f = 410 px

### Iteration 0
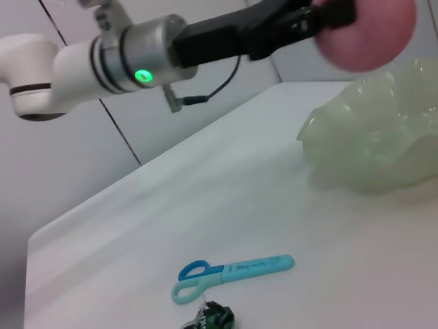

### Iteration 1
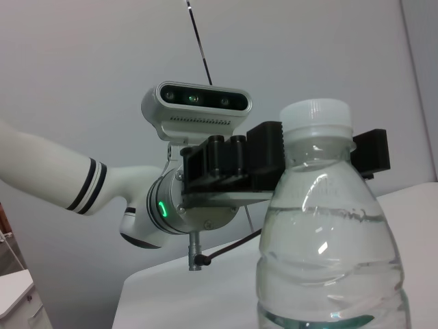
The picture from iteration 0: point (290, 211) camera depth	433 millimetres.
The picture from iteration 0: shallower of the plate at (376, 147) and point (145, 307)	Point (145, 307).
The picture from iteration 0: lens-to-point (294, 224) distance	410 millimetres.
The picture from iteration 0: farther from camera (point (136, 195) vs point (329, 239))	Point (136, 195).
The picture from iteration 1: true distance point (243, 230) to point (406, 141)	341 millimetres.
